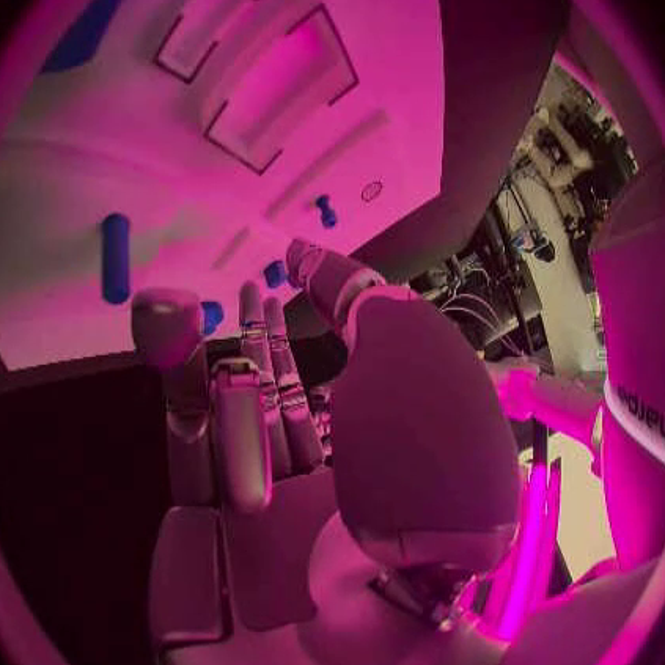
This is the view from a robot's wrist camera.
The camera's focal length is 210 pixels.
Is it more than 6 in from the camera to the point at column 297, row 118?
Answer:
no
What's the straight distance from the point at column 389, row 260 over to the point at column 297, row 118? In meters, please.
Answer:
About 0.34 m.
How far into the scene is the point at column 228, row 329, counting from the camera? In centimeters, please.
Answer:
32 cm.
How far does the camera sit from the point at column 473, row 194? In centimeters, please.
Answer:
It's about 28 cm away.
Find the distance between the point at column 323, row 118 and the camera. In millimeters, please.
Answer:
About 106 mm from the camera.
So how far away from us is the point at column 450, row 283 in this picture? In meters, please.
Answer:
Roughly 1.36 m from the viewpoint.
